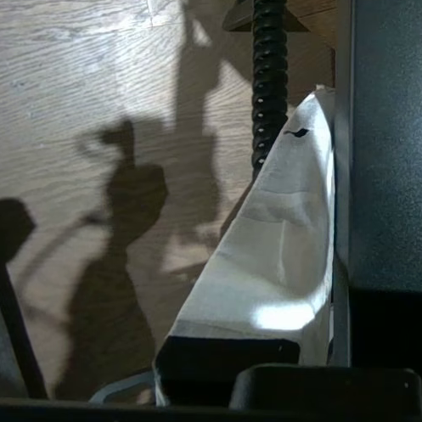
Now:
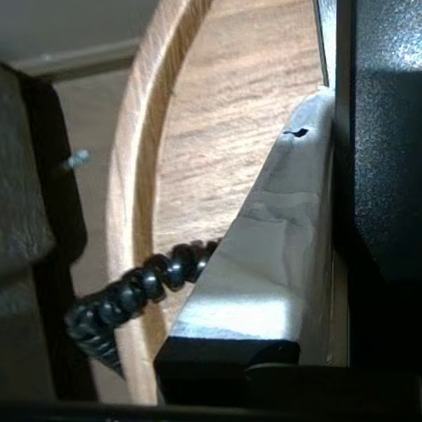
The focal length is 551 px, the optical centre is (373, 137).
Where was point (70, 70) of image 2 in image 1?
out of view
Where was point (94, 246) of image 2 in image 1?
out of view
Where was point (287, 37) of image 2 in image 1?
out of view
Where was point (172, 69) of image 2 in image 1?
out of view
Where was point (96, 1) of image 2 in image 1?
out of view
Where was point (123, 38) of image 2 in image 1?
out of view
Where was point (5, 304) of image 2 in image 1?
out of view
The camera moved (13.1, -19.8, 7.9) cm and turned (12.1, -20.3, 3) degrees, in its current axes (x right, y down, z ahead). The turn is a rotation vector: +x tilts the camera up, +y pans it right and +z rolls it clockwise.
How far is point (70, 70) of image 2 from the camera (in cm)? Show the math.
In image 1: out of view, so can't triangulate
Depth ≈ 78.2 cm
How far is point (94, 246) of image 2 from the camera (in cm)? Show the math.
In image 1: out of view, so can't triangulate
Depth ≈ 78.8 cm
